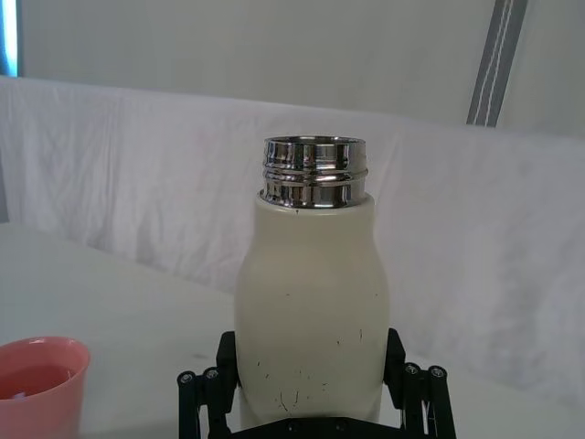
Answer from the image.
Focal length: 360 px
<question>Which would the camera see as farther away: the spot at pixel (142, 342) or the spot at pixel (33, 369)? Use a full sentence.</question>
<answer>Of the spot at pixel (142, 342) and the spot at pixel (33, 369), the camera is farther from the spot at pixel (142, 342).</answer>
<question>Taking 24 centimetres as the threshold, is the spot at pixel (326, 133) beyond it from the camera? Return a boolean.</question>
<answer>true</answer>
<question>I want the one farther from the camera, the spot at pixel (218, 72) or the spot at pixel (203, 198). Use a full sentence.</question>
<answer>Seen from the camera, of the spot at pixel (218, 72) and the spot at pixel (203, 198) the further one is the spot at pixel (218, 72).</answer>
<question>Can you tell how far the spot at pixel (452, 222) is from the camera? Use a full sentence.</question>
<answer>The camera is separated from the spot at pixel (452, 222) by 49.2 centimetres.</answer>
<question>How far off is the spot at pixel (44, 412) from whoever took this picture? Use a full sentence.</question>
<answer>Measured from the camera, the spot at pixel (44, 412) is 21.7 centimetres away.</answer>
